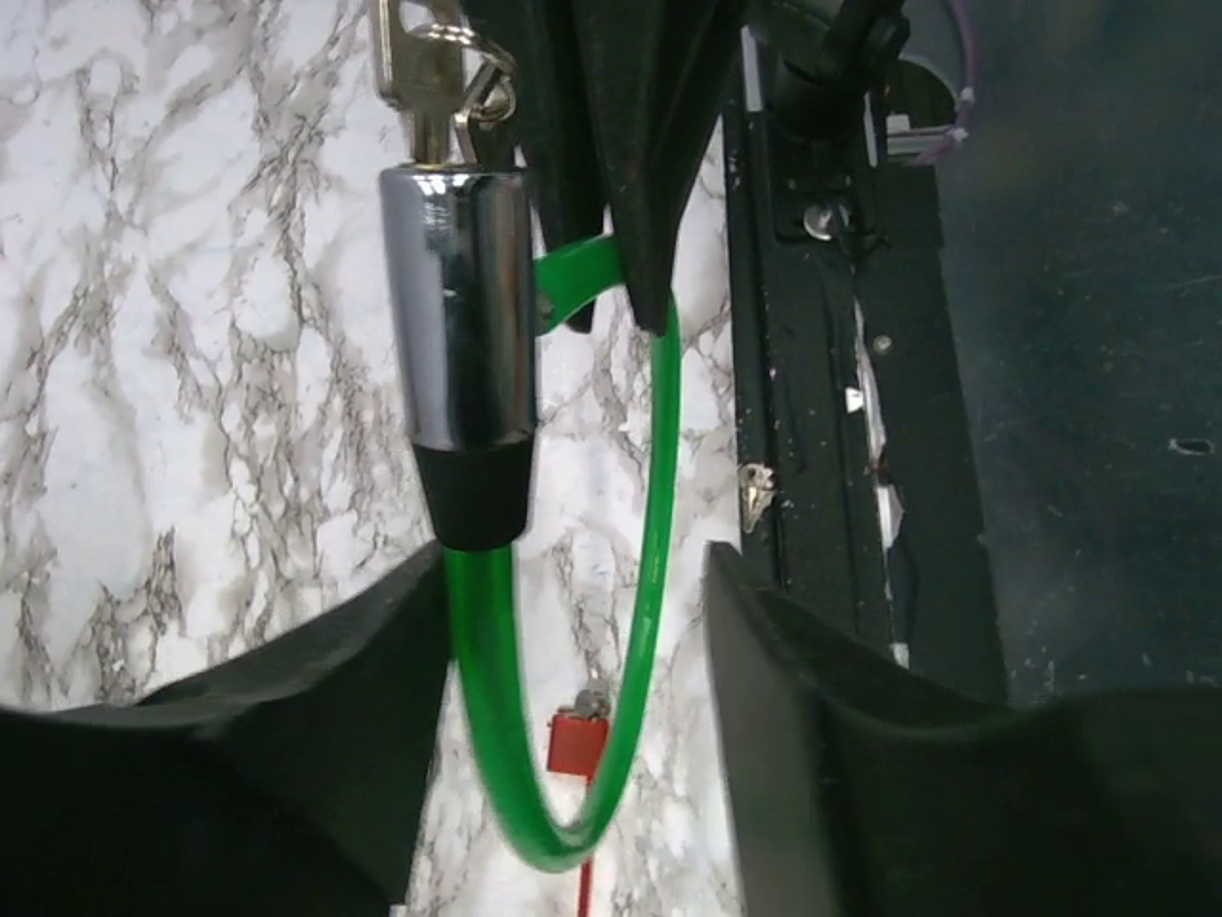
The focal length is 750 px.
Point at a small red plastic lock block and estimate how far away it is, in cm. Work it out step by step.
Position in the image: (575, 749)
Edge pixels: (571, 774), (581, 717)
Size in pixels = √((581 − 571)² + (774 − 717)²) = 58 px
Physical size ≈ 3.1 cm
Depth = focal length × physical size / size in pixels = 750 × 3.1 / 58 = 40.1 cm
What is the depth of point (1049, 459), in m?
0.47
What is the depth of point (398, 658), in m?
0.11
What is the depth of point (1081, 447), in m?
0.47
